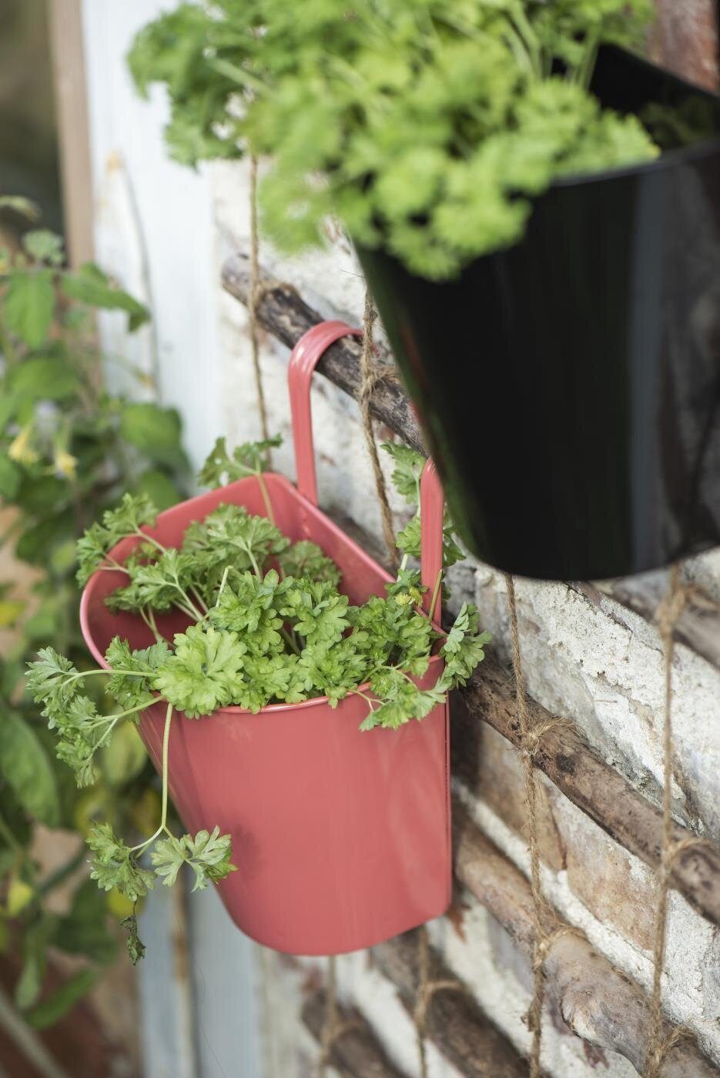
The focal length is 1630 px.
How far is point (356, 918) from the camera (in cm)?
68.8
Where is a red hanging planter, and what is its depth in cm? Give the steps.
Position in the image: (309, 758)
Opposite edges: (304, 336), (343, 952)
Size in the image = √((343 − 304)² + (952 − 336)²) = 617 px
Actual size ≈ 25.2 cm
Distance = focal length × actual size ÷ size in the image = 1630 × 25.2 ÷ 617 = 66.6 cm
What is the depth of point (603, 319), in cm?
48.8
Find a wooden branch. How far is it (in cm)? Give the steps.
Position in the image: (336, 356)
Opposite edges: (226, 263), (425, 449)
Size in the image = √((425 − 226)² + (449 − 263)²) = 272 px
Actual size ≈ 12.2 cm
Distance = focal length × actual size ÷ size in the image = 1630 × 12.2 ÷ 272 = 73.1 cm
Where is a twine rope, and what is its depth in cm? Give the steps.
Position in the image: (256, 296)
Opposite edges: (250, 155), (267, 461)
Size in the image = √((267 − 250)² + (461 − 155)²) = 306 px
Actual size ≈ 14.1 cm
Distance = focal length × actual size ÷ size in the image = 1630 × 14.1 ÷ 306 = 75.1 cm
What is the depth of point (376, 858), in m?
0.674
